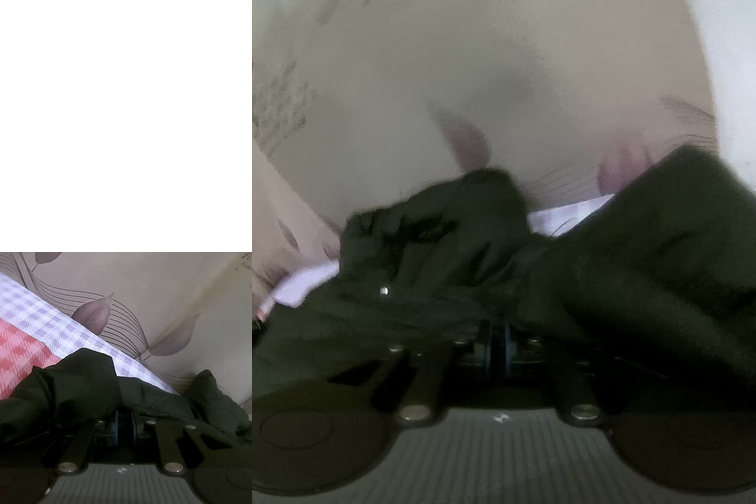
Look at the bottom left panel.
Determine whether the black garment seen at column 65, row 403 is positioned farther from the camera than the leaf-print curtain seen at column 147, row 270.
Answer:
Nope
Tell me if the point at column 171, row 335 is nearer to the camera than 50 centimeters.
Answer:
Yep
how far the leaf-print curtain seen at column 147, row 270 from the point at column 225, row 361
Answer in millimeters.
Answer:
197 millimeters
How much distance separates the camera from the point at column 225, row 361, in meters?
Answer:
0.277 meters
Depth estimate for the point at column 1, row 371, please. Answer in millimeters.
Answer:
131 millimeters
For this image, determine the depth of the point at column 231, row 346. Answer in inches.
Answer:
10.1 inches
